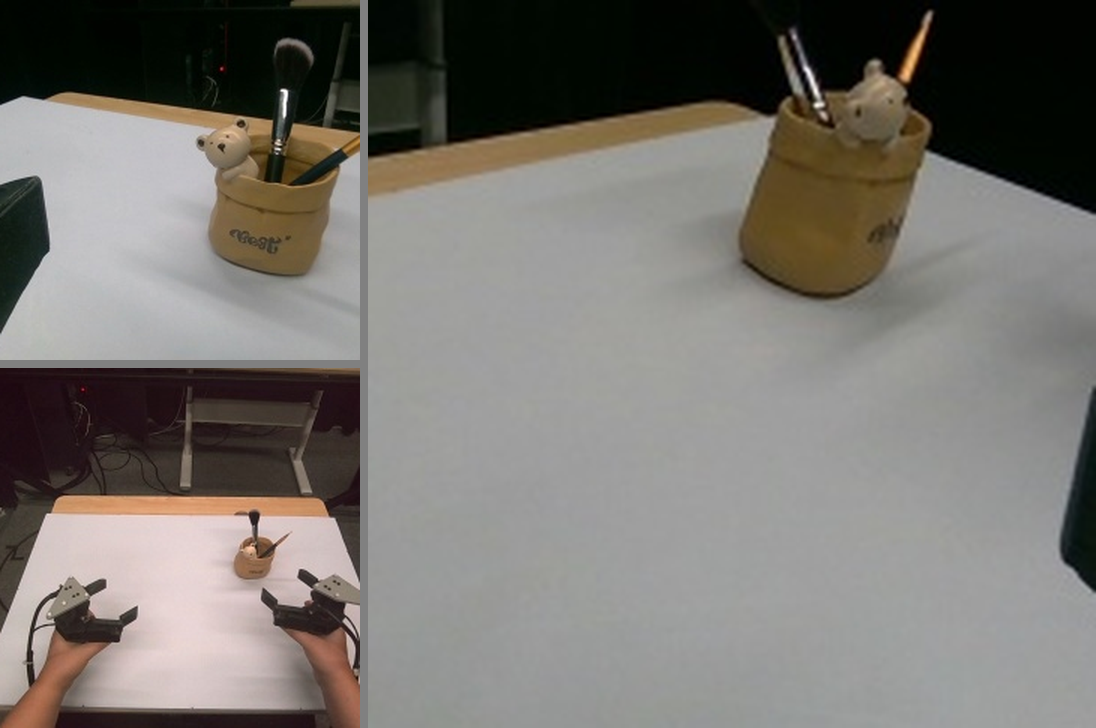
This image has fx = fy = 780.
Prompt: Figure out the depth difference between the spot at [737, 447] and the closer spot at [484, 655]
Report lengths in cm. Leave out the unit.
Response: 9

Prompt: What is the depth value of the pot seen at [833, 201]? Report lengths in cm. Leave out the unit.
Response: 36

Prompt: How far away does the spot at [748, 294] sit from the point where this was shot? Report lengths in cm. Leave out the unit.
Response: 38

